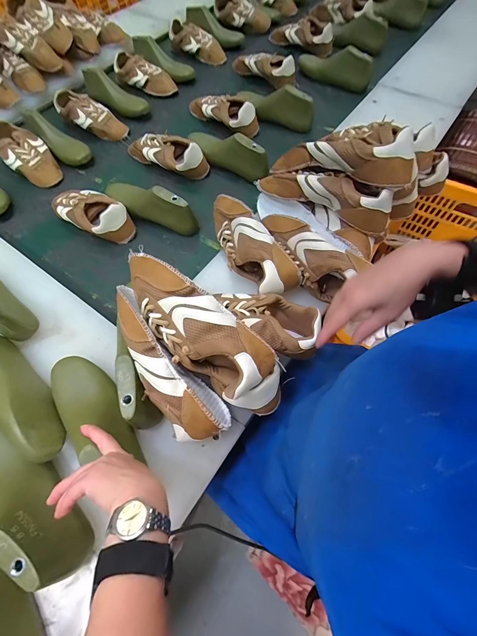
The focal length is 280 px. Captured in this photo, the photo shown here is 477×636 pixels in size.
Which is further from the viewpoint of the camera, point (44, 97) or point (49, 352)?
point (44, 97)

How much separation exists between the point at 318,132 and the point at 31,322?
0.92 metres

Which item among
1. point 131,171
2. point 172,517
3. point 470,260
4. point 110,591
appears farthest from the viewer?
point 131,171

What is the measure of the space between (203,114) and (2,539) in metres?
1.02

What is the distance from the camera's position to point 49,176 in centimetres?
76.2

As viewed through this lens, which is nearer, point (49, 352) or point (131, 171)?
point (49, 352)

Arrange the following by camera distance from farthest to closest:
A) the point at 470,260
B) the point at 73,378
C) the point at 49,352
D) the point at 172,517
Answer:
the point at 49,352
the point at 73,378
the point at 172,517
the point at 470,260

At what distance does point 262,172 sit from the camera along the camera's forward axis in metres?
0.72

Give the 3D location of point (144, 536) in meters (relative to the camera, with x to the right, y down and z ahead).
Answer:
(-0.082, 0.191, 0.247)

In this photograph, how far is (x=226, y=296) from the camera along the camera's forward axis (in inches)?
18.16

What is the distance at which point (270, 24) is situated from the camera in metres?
1.10

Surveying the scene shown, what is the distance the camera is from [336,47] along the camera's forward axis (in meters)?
1.04

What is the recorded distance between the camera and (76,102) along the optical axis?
0.82 metres

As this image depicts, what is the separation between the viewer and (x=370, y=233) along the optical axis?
19.28 inches

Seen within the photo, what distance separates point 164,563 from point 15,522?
0.23 m

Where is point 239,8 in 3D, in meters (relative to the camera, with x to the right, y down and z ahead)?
(0.005, -1.210, 1.108)

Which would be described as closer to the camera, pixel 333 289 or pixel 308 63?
pixel 333 289

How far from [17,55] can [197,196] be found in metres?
0.73

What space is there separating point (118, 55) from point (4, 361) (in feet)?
3.50

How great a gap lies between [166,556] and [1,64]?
4.563 feet

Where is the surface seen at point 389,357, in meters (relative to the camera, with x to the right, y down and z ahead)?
(0.124, 0.032, 0.232)

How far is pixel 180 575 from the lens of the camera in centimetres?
92.9

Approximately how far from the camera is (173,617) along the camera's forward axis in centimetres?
87.5
